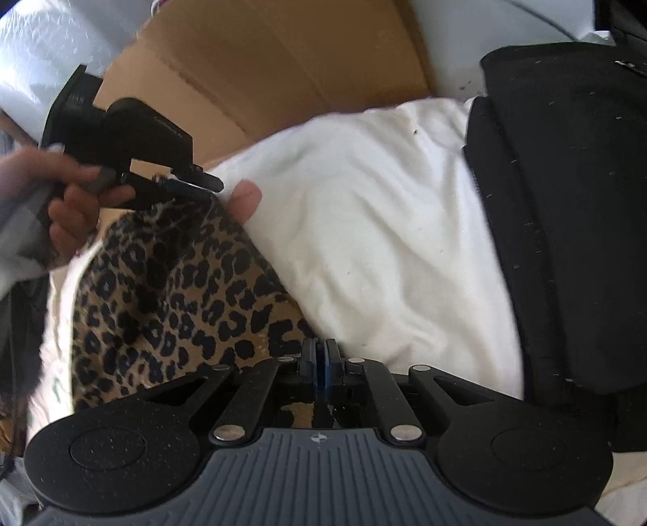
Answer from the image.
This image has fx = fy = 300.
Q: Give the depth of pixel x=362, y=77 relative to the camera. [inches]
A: About 9.9 inches from the camera.
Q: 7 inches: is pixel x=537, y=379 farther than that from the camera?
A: no
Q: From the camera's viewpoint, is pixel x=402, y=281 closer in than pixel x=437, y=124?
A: yes
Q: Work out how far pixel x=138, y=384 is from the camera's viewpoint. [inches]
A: 9.0 inches from the camera.
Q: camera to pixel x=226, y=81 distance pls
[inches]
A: 10.8 inches from the camera.
